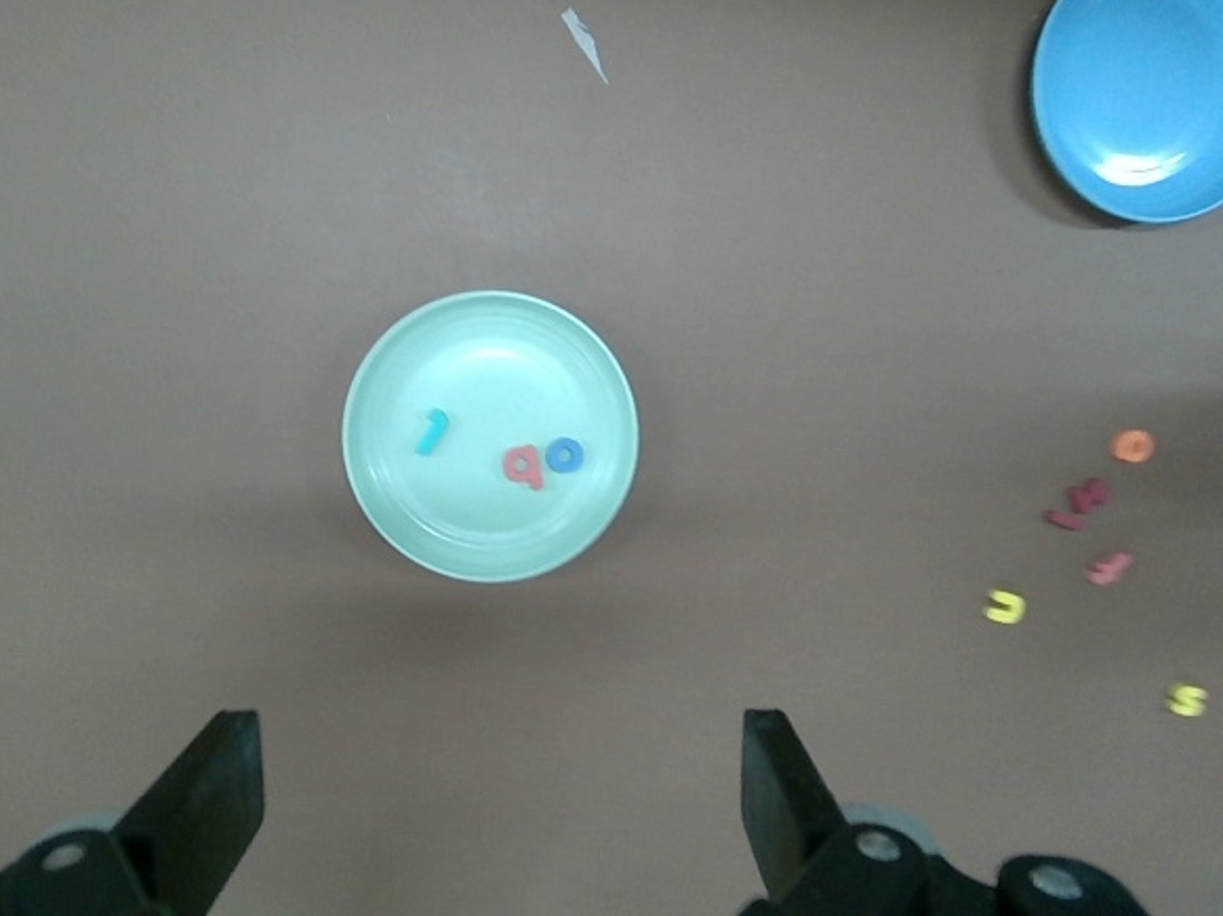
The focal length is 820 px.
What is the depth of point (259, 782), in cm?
15.2
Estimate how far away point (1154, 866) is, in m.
0.663
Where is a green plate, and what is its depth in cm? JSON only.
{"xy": [489, 348], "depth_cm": 56.4}
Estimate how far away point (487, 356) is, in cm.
56.5
